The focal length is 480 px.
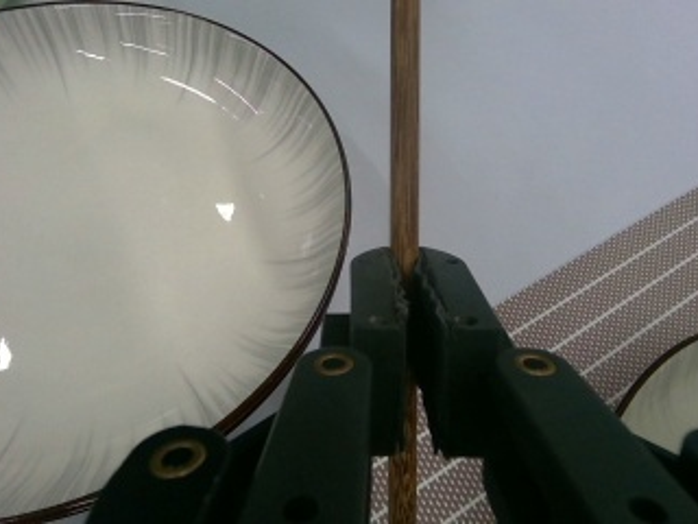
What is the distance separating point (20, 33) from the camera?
184 mm

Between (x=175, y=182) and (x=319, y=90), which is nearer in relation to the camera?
(x=175, y=182)

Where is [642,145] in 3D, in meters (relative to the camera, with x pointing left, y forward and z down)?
(-0.146, 0.230, -0.058)

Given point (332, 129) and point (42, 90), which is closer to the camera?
point (332, 129)

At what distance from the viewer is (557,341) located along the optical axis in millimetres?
177

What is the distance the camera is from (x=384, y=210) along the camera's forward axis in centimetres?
19.9

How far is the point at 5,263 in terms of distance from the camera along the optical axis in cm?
16.4

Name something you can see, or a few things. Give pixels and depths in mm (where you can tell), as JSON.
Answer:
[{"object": "chopstick", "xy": [404, 129]}, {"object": "white plate", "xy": [118, 239], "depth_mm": 172}]

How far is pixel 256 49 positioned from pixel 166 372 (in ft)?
0.40

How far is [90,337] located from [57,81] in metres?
0.11

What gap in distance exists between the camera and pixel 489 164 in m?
0.22

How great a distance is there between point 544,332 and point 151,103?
18.2cm

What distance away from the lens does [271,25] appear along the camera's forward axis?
0.816 feet

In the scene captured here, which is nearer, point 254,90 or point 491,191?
point 254,90

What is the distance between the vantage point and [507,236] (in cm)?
19.9

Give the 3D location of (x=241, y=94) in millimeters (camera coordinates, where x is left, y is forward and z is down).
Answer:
(43, 190, -67)

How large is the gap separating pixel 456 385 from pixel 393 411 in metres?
0.01

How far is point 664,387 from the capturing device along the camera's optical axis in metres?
0.14
